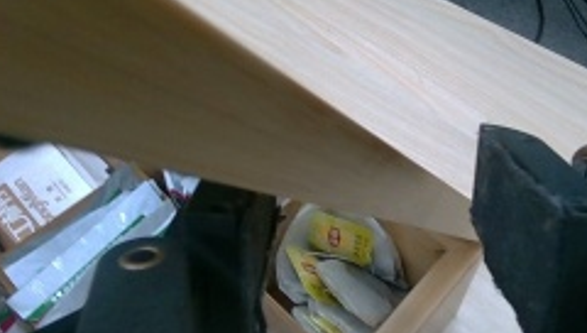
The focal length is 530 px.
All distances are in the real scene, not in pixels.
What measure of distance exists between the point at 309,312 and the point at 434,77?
0.223 meters

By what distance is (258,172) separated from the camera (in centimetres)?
6.7

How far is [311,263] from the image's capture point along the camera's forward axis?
10.09 inches

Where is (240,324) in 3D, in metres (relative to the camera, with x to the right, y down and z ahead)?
(-0.007, 0.021, 0.074)

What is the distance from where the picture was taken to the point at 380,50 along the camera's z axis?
0.415 metres

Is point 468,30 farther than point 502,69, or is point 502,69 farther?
point 468,30

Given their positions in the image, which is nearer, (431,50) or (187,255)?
(187,255)

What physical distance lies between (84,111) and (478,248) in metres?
0.209

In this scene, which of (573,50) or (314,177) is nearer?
(314,177)

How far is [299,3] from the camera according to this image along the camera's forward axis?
456 millimetres

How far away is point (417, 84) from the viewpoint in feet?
1.283

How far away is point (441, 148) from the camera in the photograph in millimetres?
353

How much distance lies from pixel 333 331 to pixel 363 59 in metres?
0.235

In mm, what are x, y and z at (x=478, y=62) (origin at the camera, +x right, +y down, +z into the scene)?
(144, -81, 401)

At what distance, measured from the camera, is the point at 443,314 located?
0.789ft

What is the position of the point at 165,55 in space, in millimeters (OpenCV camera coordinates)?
(-11, -9, 45)

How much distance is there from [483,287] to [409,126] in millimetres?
122

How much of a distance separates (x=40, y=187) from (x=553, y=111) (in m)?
0.332

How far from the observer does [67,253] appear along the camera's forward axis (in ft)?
0.733

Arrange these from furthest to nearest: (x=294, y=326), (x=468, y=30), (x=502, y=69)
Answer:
(x=468, y=30)
(x=502, y=69)
(x=294, y=326)

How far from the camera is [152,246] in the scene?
0.072m

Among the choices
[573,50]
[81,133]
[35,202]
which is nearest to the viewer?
[81,133]

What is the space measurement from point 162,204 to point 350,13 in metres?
0.274
